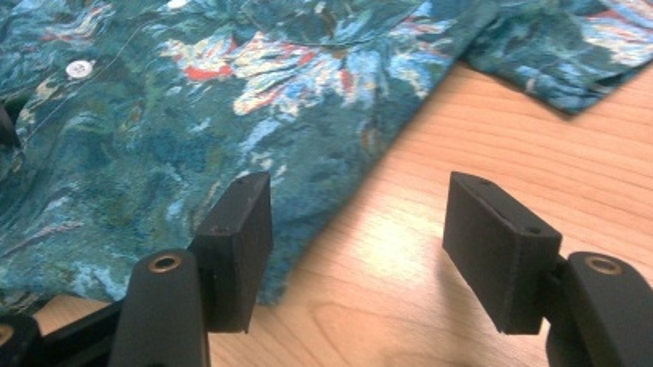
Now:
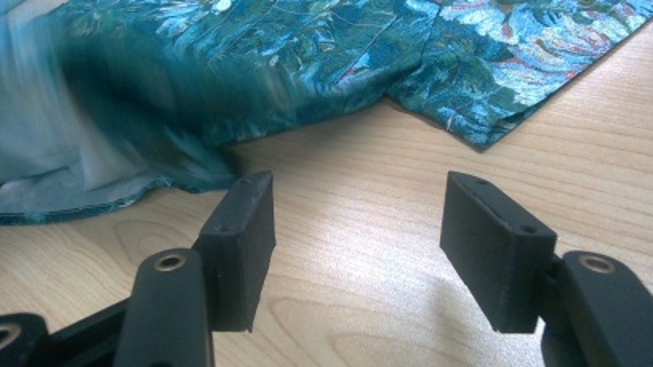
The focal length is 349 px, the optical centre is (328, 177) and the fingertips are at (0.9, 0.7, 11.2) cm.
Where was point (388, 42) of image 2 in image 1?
out of view
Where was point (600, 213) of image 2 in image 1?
out of view
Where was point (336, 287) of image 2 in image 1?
[393, 296]
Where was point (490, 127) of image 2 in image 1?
[585, 88]
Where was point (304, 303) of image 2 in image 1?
[353, 311]
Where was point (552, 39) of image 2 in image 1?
out of view
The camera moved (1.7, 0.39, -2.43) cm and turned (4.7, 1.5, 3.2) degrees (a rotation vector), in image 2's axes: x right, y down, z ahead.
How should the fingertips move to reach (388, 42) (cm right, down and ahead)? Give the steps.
In image 1: out of view, so can't triangulate
Depth ≈ 21.4 cm
Right of the camera = (x − centre x) × depth / focal length = (388 − 328) × 21.4 / 349 = 3.7 cm
Down from the camera = (y − centre y) × depth / focal length = (42 − 177) × 21.4 / 349 = -8.3 cm
From the fingertips = (right, down, depth) − fingertips = (3.7, -8.3, 21.4) − (0.9, 0.7, 11.2) = (2.8, -9.0, 10.2) cm
Would the fingertips close on that exact spot? no
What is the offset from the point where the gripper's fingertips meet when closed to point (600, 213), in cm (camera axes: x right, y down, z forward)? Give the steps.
In image 1: out of view, so can't triangulate
Depth ≈ 13.1 cm
Right of the camera = (x − centre x) × depth / focal length = (600 − 328) × 13.1 / 349 = 10.2 cm
Down from the camera = (y − centre y) × depth / focal length = (213 − 177) × 13.1 / 349 = 1.4 cm
From the fingertips = (right, down, depth) − fingertips = (10.2, 1.4, 13.1) − (0.9, 0.7, 11.2) = (9.3, 0.7, 1.9) cm
Would the fingertips close on that exact spot? no
